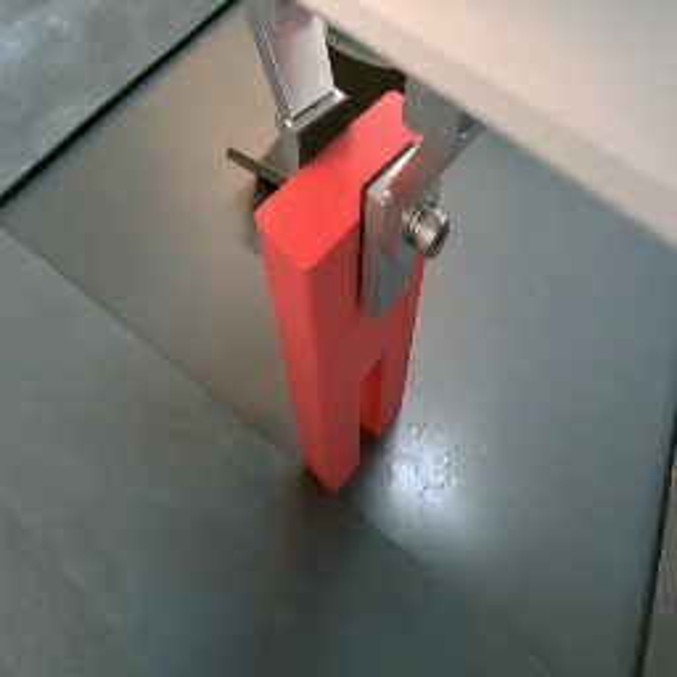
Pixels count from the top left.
How far away does the point at (456, 543) sit from the point where this was shot? approx. 8.7 inches
Which is the more distant of the point at (133, 212) and the point at (323, 286)? the point at (133, 212)
Depth estimate for the point at (204, 178), please. approx. 14.0 inches
The point at (379, 157) is how far from the camera? approx. 5.3 inches
From this vantage point, how far off is the point at (538, 212)? approx. 12.6 inches
is the camera less than 4 inches away from the point at (239, 456)
Return a boolean. false
Distance between the point at (239, 456) and the point at (204, 178) please approx. 8.3 inches
